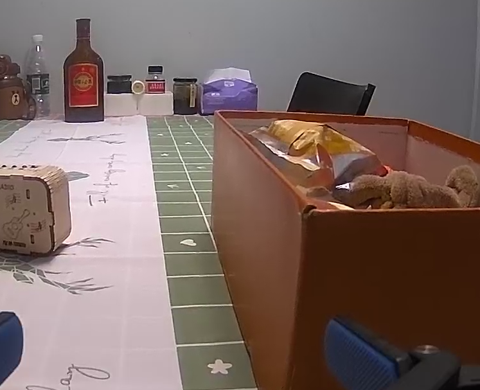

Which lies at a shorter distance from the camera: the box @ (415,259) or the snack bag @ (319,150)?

The box

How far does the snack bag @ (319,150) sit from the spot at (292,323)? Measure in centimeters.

Approximately 19.0 cm

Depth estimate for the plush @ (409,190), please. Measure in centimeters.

Approximately 35.0 cm

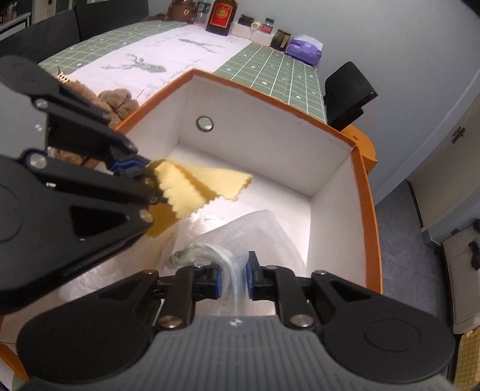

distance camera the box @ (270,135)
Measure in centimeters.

Approximately 26.0 cm

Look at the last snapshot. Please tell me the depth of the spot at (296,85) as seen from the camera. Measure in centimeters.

Approximately 58.2 cm

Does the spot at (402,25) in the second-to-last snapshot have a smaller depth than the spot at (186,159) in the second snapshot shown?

No

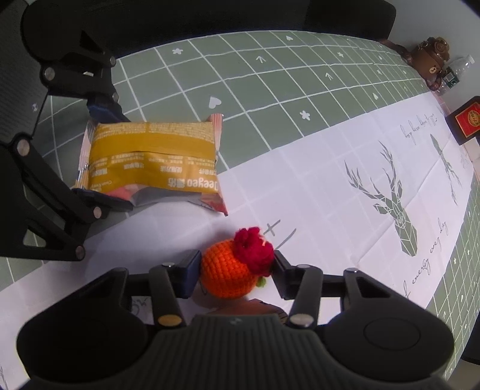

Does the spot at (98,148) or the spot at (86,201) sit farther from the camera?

The spot at (98,148)

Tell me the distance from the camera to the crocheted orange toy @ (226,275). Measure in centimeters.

Approximately 12.0 cm

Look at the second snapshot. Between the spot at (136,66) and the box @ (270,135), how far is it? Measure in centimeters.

Approximately 38.4 cm

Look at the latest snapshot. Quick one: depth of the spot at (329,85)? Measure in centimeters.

Approximately 26.9 cm

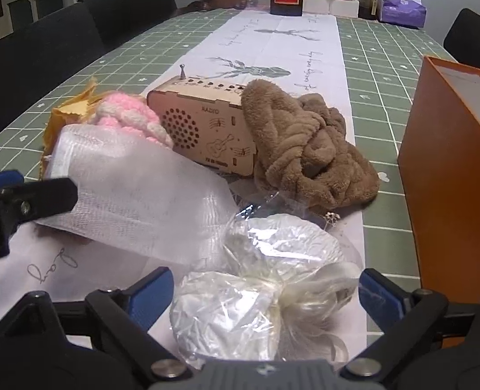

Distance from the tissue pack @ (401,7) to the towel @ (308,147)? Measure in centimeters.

Approximately 92.4 cm

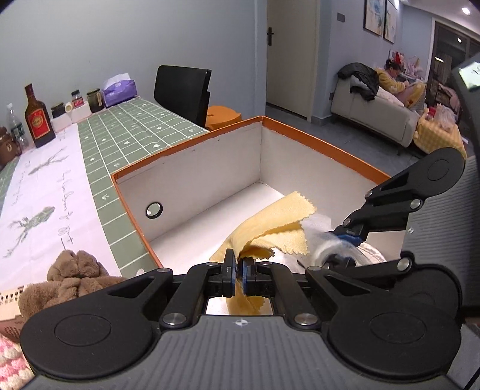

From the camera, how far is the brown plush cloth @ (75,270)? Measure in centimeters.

Approximately 18.0 cm

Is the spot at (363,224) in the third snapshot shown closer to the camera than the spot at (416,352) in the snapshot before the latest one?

No

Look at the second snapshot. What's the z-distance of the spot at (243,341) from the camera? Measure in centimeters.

Approximately 4.8 cm

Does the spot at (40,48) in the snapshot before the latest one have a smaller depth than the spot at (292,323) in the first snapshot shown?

No

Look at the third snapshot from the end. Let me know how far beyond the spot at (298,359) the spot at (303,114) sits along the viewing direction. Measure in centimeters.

Approximately 19.6 cm

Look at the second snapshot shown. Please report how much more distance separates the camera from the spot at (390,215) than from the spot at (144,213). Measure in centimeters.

Approximately 154.4 cm

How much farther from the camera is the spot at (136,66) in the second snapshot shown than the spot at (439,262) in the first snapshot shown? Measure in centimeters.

21.2 cm

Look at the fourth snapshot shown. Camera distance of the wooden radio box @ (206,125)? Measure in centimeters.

Approximately 28.0 cm

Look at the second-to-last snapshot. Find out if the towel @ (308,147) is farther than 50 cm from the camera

No

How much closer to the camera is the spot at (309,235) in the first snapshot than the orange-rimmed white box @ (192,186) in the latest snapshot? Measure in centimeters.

9.6 cm

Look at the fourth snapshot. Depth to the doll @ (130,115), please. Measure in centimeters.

Approximately 24.0 cm

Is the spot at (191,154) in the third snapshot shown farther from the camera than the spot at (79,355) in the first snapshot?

No

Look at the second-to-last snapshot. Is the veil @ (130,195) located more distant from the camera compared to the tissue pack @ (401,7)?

No

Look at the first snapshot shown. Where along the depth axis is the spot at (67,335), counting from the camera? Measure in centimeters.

Approximately 28.2 cm

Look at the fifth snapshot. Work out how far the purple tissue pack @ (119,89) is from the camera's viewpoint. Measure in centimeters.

Approximately 76.7 cm

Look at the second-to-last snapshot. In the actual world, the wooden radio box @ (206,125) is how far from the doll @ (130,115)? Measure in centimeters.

Approximately 6.8 cm

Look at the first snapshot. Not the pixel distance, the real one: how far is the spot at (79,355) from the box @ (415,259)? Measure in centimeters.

Approximately 19.5 cm

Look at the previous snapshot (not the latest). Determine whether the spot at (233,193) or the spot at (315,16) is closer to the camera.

The spot at (233,193)

